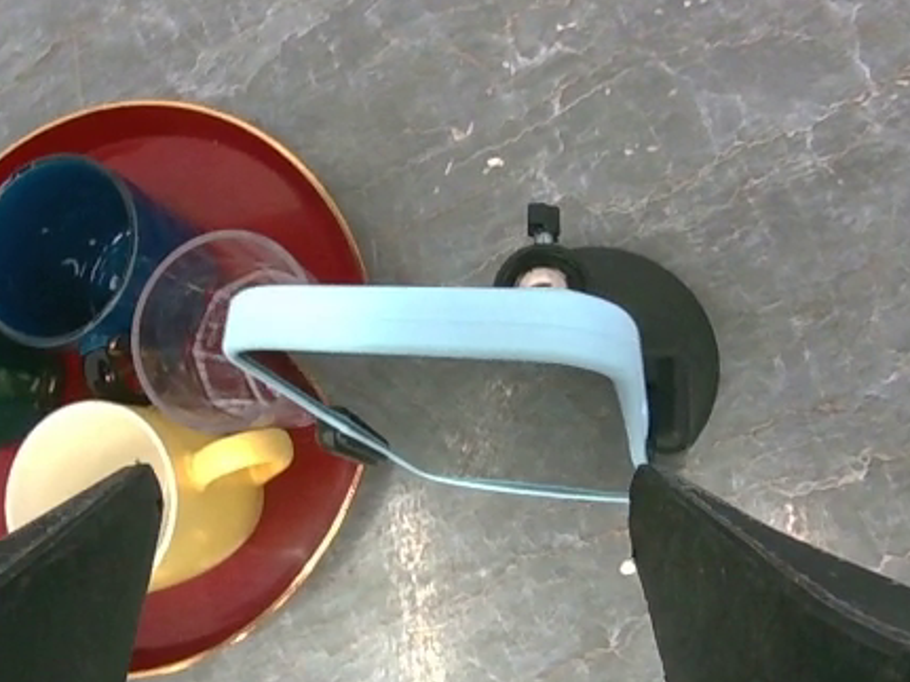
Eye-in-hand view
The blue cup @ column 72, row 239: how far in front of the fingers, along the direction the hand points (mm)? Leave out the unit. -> 250
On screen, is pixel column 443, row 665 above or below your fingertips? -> below
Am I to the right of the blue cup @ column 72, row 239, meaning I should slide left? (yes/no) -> yes
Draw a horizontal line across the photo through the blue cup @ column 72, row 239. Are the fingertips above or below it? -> below
